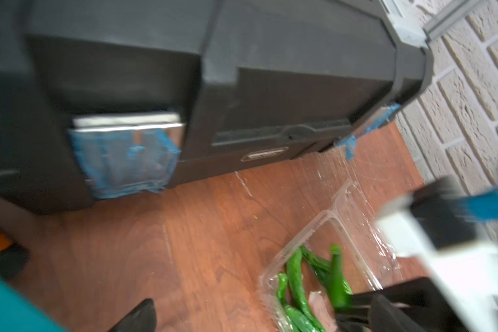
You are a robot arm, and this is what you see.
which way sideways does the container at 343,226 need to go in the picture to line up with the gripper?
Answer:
left
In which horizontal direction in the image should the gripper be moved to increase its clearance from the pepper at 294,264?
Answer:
left
